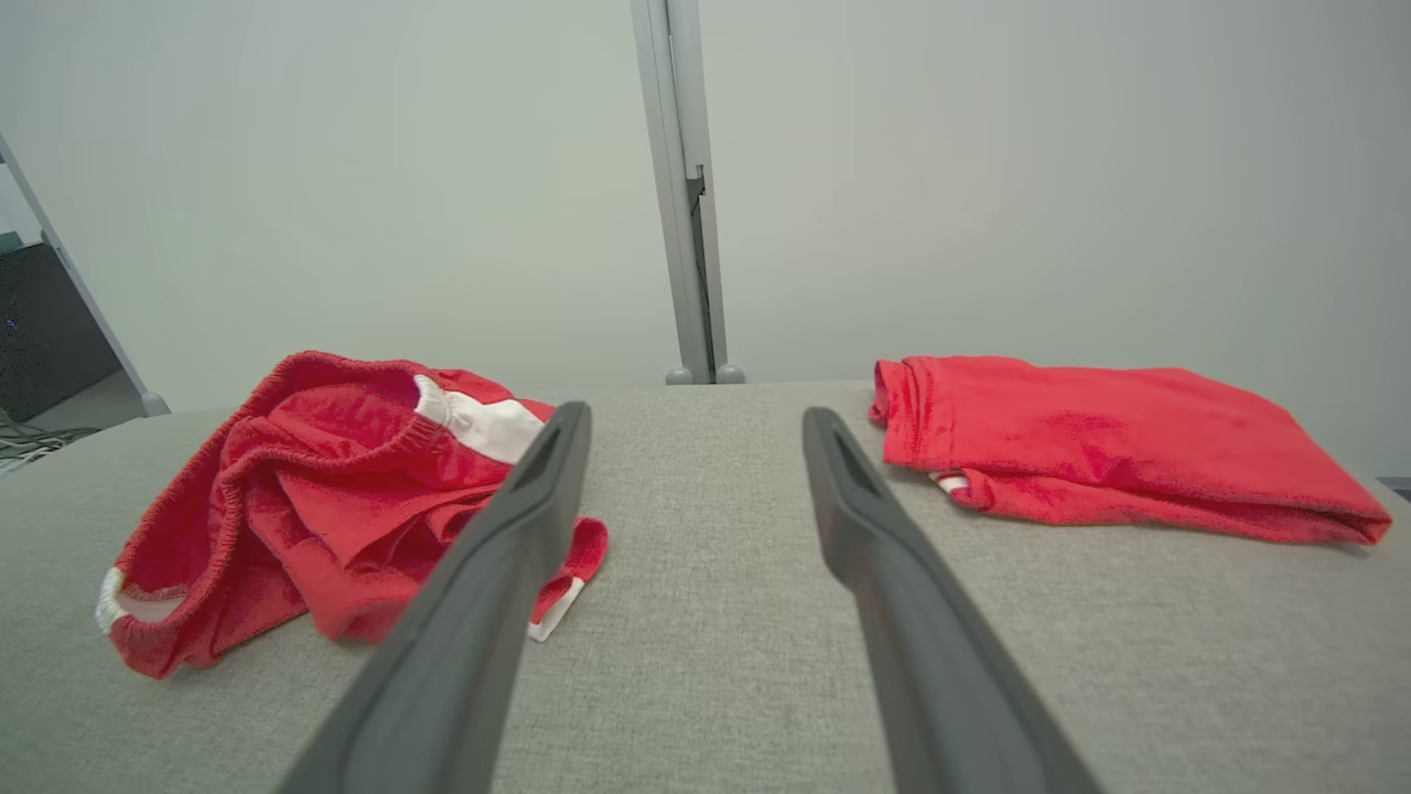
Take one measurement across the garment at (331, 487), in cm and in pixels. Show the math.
Actual span ≈ 16.2 cm
Opposite edges: (196, 665), (423, 368)
Apparent span = √((423 - 196)² + (665 - 368)²) = 374 px
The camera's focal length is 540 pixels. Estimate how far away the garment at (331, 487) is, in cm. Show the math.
Depth = focal length × actual span / apparent span = 540 × 16.2 / 374 = 23.4 cm
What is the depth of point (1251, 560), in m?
0.23
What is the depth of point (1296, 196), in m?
0.53
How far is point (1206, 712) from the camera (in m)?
0.17
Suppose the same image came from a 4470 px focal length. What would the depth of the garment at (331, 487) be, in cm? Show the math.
Depth = focal length × actual span / apparent span = 4470 × 16.2 / 374 = 193.6 cm
